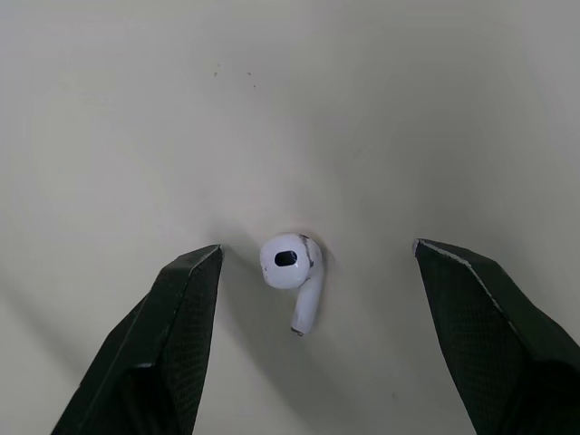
Prompt: How far do you reckon the spot at (x=401, y=223) is from the small white earbud @ (x=292, y=269)? (in centimetres) Digits only.
Response: 3.4

Prompt: From where this photo was taken, how far away is the small white earbud @ (x=292, y=269)? (in centimetres) Digits only.
Response: 10.0

Prompt: Out of the spot at (x=282, y=270) and the spot at (x=194, y=329), which one is the farther away?
Response: spot at (x=282, y=270)

Prompt: Guess how far the spot at (x=230, y=178) is from the lens. (in centimetres) Digits only.
Response: 10.6

